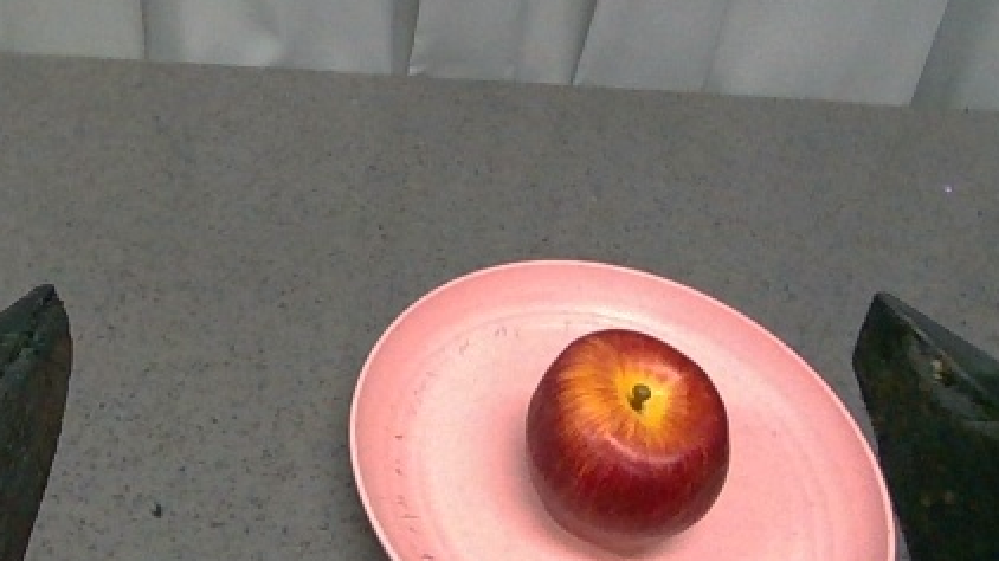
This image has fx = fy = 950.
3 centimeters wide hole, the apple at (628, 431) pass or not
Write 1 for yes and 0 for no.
0
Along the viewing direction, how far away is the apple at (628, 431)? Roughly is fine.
about 0.35 meters
